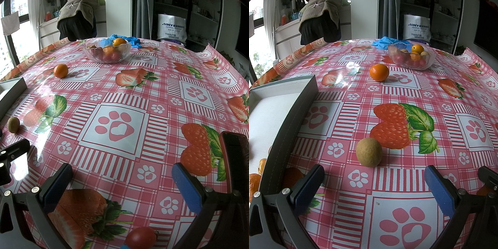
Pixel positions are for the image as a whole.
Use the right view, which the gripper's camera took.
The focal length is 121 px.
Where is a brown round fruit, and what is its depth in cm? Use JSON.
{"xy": [368, 152], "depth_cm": 10.1}
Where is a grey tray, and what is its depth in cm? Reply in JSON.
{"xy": [299, 106], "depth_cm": 13.4}
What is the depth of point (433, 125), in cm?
15.0
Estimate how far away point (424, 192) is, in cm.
9.9
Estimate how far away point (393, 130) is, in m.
0.143
